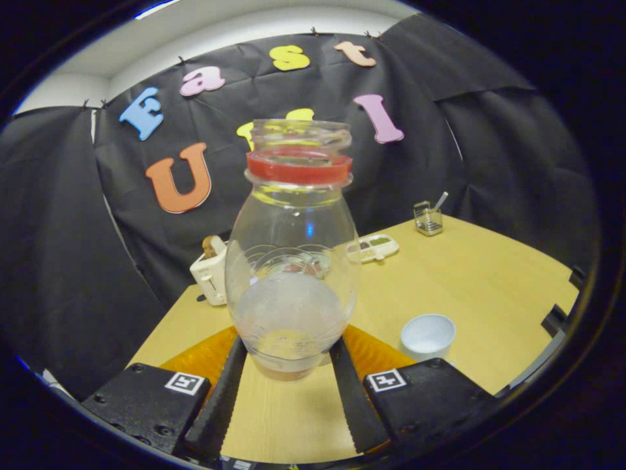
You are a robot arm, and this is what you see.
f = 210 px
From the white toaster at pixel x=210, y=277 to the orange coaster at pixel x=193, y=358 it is 50.7cm.
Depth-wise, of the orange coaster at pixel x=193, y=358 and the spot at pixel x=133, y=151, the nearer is the orange coaster at pixel x=193, y=358.
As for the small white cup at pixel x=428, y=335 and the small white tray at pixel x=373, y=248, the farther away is the small white tray.
